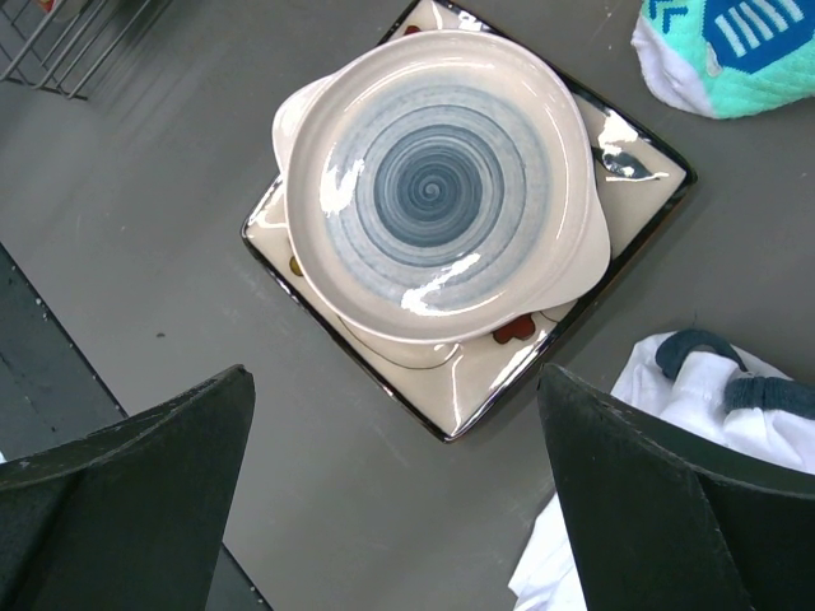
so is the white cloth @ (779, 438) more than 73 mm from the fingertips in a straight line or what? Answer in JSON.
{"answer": true}

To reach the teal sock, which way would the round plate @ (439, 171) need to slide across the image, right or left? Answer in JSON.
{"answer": "right"}

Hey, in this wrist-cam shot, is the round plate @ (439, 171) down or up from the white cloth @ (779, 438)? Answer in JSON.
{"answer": "up"}

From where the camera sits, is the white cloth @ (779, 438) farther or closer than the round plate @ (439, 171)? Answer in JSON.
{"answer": "closer"}

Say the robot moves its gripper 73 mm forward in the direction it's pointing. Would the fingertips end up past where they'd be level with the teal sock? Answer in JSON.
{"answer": false}

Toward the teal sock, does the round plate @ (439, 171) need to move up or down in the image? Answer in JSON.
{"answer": "up"}

